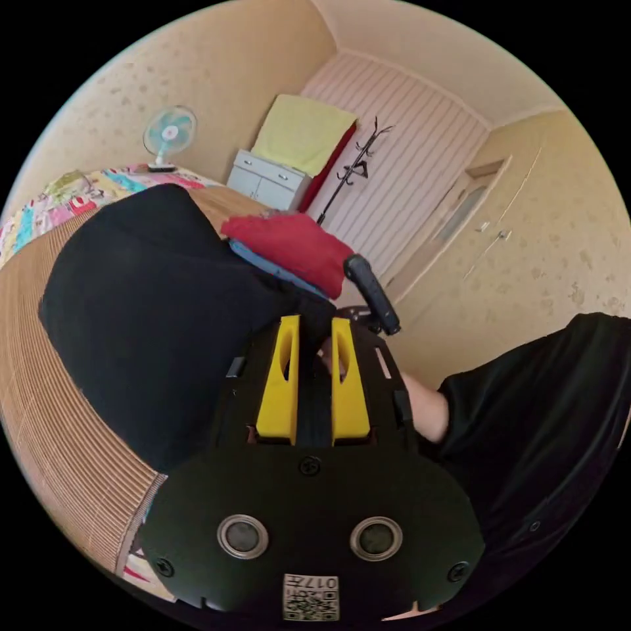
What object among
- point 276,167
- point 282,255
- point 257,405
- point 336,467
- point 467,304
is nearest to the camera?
point 336,467

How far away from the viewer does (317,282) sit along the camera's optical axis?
0.500m

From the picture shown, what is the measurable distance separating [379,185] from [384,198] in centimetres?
18.0

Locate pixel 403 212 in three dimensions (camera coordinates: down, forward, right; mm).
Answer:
(-1417, 2010, 1104)

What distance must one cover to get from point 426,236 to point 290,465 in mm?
2733

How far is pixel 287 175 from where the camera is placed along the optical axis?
1.616m

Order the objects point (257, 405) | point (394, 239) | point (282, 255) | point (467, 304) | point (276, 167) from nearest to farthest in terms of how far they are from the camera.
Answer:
point (257, 405)
point (282, 255)
point (467, 304)
point (276, 167)
point (394, 239)

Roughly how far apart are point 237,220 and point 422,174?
246.7 centimetres

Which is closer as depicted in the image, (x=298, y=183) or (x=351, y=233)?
(x=298, y=183)

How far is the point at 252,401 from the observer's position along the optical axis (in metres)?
0.070

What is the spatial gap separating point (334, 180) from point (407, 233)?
1164 mm

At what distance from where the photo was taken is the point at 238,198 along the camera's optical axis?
34.29 inches

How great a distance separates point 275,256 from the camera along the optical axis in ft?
1.543

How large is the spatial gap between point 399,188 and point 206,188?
85.31 inches

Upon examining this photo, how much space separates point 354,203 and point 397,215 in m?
0.589

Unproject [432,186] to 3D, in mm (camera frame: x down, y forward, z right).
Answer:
(-1712, 1695, 1441)

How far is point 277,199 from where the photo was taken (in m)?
1.776

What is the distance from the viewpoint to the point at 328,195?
6.707 feet

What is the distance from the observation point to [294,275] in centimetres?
48.7

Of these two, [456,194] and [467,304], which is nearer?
[467,304]

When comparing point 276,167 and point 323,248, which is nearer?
point 323,248

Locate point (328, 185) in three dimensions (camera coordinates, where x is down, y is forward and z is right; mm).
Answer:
(-1717, 1967, 130)

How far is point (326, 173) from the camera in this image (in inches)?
72.38
